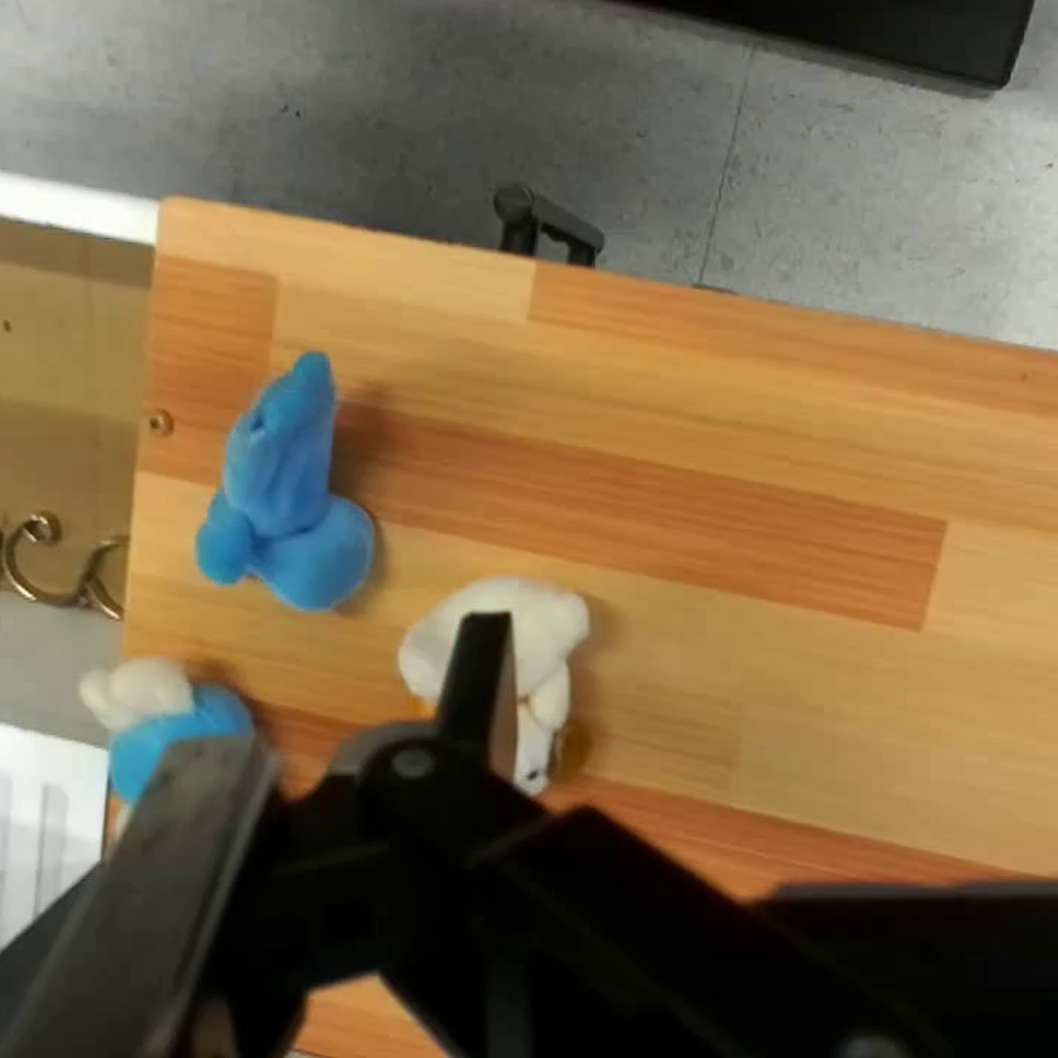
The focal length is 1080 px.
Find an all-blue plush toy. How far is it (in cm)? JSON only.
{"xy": [287, 534], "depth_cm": 28.3}
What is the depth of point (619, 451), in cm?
29.6
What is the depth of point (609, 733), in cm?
31.2
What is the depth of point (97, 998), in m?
0.078
